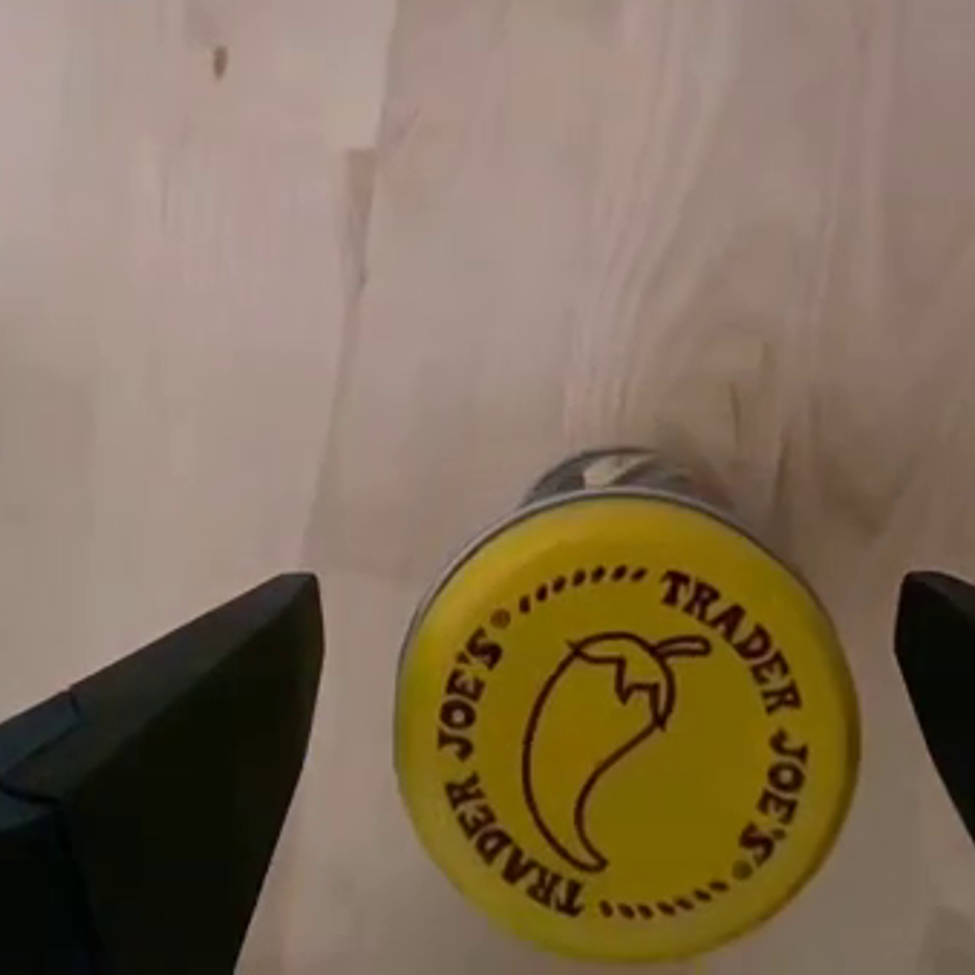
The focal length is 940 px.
[request] How much up-down offset separates the yellow-lidded jar from the TCP's approach line in the tool frame?
[reply] Down by 2 millimeters.
[request] what depth is the yellow-lidded jar at
[reply] 90 millimeters.
